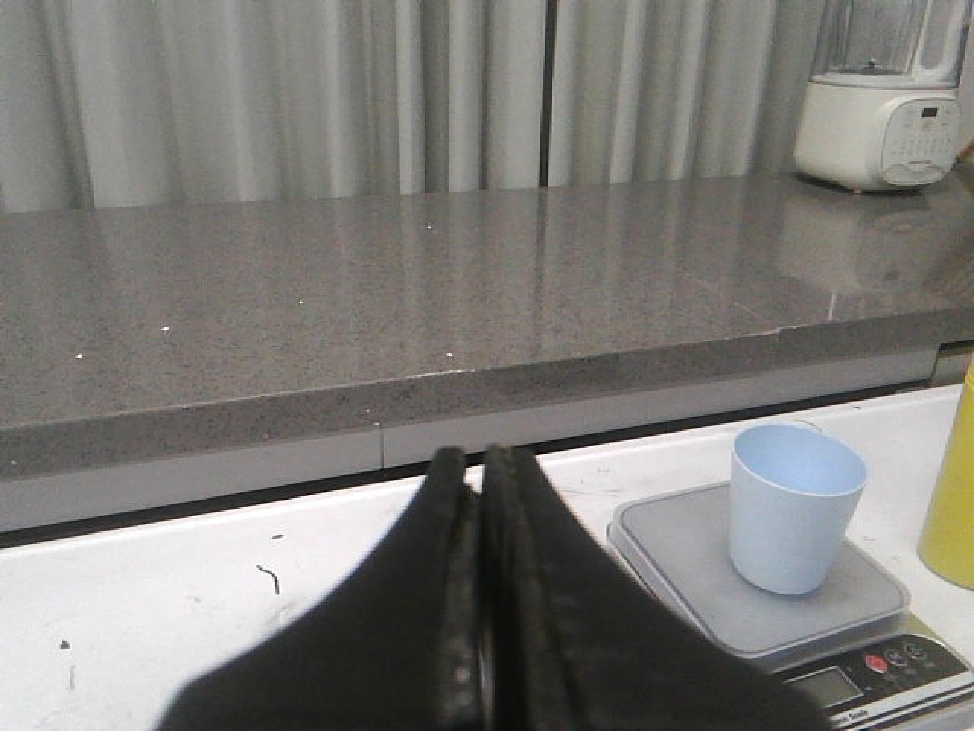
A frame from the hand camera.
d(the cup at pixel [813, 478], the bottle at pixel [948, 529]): 136 mm
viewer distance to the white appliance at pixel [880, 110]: 1152 mm
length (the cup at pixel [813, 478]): 102 mm
